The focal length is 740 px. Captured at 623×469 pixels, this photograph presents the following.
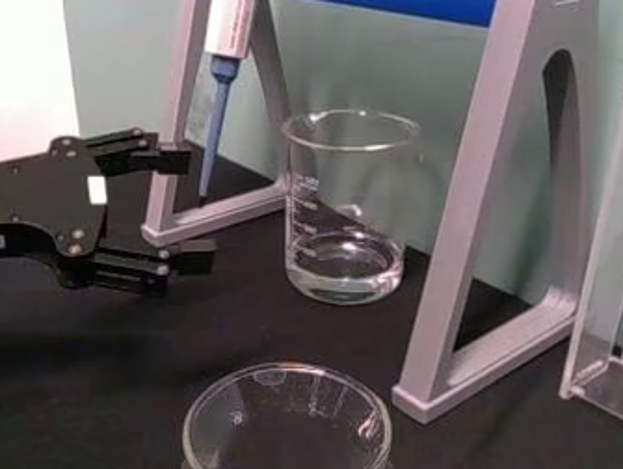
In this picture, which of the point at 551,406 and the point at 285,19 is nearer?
the point at 551,406

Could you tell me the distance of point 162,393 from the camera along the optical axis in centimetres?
41.2

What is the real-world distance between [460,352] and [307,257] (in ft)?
0.414

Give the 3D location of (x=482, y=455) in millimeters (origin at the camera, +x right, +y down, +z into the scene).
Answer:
(87, 113, 378)

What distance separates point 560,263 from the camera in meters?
0.472

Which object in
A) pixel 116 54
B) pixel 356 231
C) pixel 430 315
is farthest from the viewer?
pixel 116 54

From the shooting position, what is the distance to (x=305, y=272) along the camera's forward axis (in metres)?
0.512

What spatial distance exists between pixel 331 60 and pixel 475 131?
27.4 cm

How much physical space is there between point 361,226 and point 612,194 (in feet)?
0.548

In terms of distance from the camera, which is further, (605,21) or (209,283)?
(209,283)

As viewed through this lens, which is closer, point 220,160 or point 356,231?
point 356,231

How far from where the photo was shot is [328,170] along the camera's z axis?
0.469 m

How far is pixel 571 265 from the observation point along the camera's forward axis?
46.6cm

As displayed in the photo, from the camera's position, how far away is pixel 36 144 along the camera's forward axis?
3.508ft

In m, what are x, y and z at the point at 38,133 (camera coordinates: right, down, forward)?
(-0.406, -0.151, 1.061)

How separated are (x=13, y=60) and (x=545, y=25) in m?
0.845

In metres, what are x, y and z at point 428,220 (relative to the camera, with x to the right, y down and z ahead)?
(0.090, -0.011, 0.579)

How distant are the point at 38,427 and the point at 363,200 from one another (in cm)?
24.3

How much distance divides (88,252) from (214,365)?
0.136 metres

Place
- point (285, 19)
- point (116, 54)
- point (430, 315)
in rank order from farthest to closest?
1. point (116, 54)
2. point (285, 19)
3. point (430, 315)

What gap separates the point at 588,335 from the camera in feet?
1.377

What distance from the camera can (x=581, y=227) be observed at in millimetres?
448

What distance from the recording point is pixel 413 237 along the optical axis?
59.7cm
